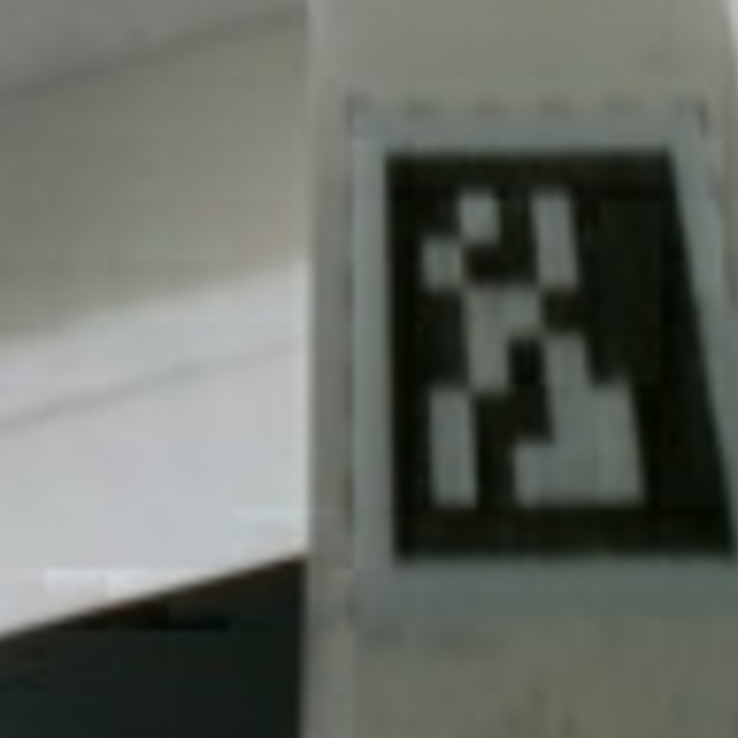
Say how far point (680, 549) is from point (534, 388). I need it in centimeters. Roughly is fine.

~1 cm

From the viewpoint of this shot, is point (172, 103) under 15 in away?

Yep

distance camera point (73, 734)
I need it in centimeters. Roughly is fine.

~21 cm

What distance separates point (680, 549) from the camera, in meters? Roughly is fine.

~0.07 m

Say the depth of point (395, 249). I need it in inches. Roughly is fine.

~3 in

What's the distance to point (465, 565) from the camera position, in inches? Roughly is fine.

~3 in

